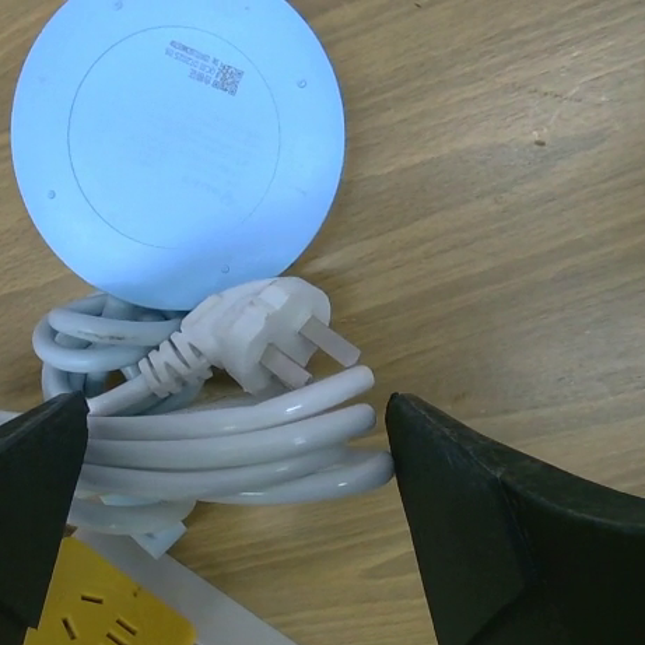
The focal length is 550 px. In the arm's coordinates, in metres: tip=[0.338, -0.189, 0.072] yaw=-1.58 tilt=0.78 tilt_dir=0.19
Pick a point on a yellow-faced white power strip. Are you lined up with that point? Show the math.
Yellow-faced white power strip: pixel (108, 627)
Where the gripper would land if lowered straight down: (237, 403)
Offset right in the image ~ -0.044 m
Offset up in the image ~ -0.076 m
Image right, in the arm's axes = (cos(yaw), sin(yaw)) = (cos(-1.58), sin(-1.58)) = (-0.009, -1.000)
Image up, in the arm's axes = (-sin(yaw), cos(yaw)) = (1.000, -0.009)
Move = offset right * image right + offset up * image up = -0.044 * (-0.009, -1.000) + (-0.076) * (1.000, -0.009) = (-0.076, 0.045) m
New position = tip + move = (0.338, -0.189) + (-0.076, 0.045) = (0.262, -0.144) m
Distance to move = sqrt((-0.076)**2 + 0.045**2) = 0.088 m
Lined up (within 0.02 m)? 0.088 >= 0.02, so no
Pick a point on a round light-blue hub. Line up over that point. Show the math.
Round light-blue hub: pixel (178, 140)
Where the gripper would land if lowered straight down: (237, 403)
Offset right in the image ~ -0.022 m
Offset up in the image ~ 0.074 m
Image right, in the arm's axes = (cos(yaw), sin(yaw)) = (cos(-1.58), sin(-1.58)) = (-0.009, -1.000)
Image up, in the arm's axes = (-sin(yaw), cos(yaw)) = (1.000, -0.009)
Move = offset right * image right + offset up * image up = -0.022 * (-0.009, -1.000) + 0.074 * (1.000, -0.009) = (0.074, 0.021) m
New position = tip + move = (0.338, -0.189) + (0.074, 0.021) = (0.412, -0.168) m
Distance to move = sqrt(0.074**2 + 0.021**2) = 0.077 m
Already lined up (within 0.02 m)? 0.077 >= 0.02, so no
